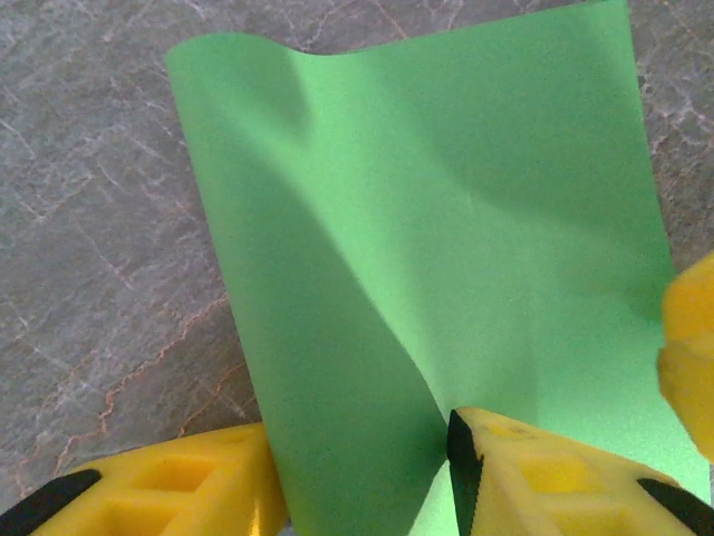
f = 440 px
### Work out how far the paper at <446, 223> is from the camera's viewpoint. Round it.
9 centimeters.

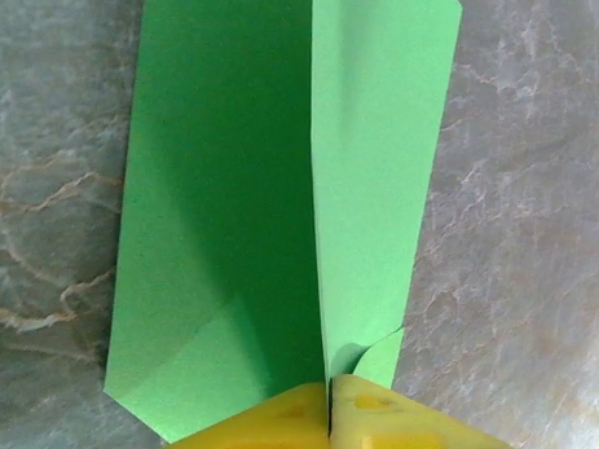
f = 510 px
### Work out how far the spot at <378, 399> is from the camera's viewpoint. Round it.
8 centimeters.

